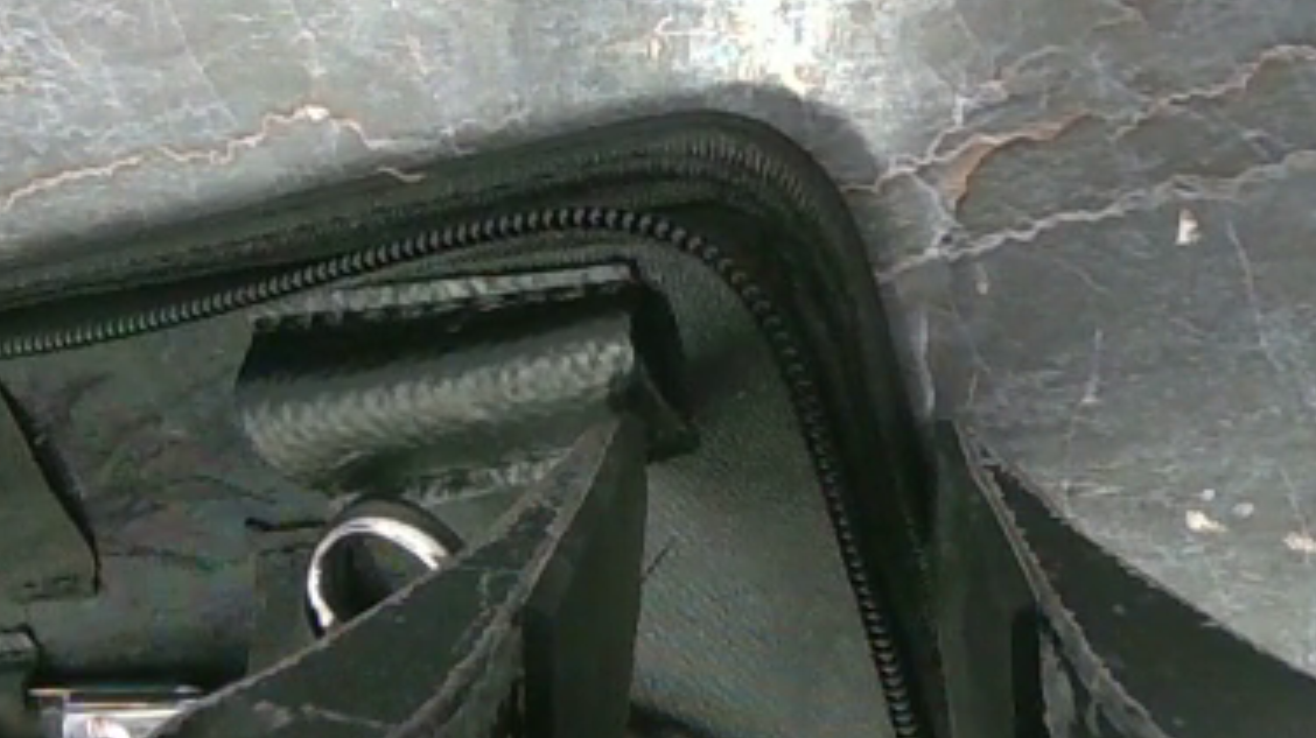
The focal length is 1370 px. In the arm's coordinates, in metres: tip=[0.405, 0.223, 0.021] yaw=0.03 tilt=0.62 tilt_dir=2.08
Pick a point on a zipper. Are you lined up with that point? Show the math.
Zipper: at (736, 166)
Where the gripper would land if lowered straight down: (788, 457)
Offset right in the picture ≈ -0.005 m
Offset up in the picture ≈ 0.032 m
Picture right, in the arm's axes = (cos(yaw), sin(yaw)) = (cos(0.03), sin(0.03)) = (1.000, 0.030)
Picture up, in the arm's axes = (-sin(yaw), cos(yaw)) = (-0.030, 1.000)
Move = offset right × picture right + offset up × picture up = -0.005 × (1.000, 0.030) + 0.032 × (-0.030, 1.000) = (-0.006, 0.032) m
Goal = tip + move = (0.405, 0.223) + (-0.006, 0.032) = (0.399, 0.255) m
Distance to move = √((-0.006)² + 0.032²) = 0.033 m
Lined up (within 0.02 m)? 0.033 ≥ 0.02, so no
